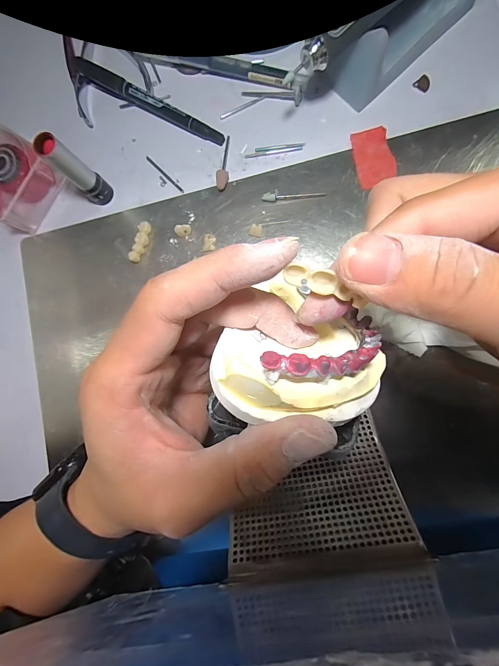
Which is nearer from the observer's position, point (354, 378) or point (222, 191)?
point (354, 378)

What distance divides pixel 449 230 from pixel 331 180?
0.15m

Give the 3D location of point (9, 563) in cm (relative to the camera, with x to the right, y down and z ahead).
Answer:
(-13.7, 13.1, 16.3)

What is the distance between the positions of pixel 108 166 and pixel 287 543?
29.9 cm

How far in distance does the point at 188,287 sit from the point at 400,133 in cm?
21.7

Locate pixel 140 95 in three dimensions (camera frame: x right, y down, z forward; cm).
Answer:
(-8.4, -18.4, 22.2)

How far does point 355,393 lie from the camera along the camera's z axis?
0.352 ft

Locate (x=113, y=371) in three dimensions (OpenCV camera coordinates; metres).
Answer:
(-0.048, 0.014, 0.101)

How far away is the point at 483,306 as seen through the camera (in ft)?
0.24

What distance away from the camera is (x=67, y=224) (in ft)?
0.79

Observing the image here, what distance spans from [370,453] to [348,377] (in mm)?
95

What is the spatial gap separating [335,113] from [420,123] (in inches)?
2.40

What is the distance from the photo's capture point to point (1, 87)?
28.7cm

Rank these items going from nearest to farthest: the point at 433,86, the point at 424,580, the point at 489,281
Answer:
the point at 489,281 < the point at 424,580 < the point at 433,86

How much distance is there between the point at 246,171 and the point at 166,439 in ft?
0.67

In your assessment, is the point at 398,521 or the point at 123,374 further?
the point at 398,521

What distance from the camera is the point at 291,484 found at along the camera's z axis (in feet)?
0.57

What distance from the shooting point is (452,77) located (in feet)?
0.68

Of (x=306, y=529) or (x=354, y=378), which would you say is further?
(x=306, y=529)

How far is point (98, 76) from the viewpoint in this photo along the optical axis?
22.9 centimetres

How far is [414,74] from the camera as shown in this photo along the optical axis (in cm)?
21.0

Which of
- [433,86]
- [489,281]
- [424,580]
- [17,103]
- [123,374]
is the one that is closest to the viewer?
[489,281]

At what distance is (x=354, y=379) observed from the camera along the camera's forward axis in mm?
108
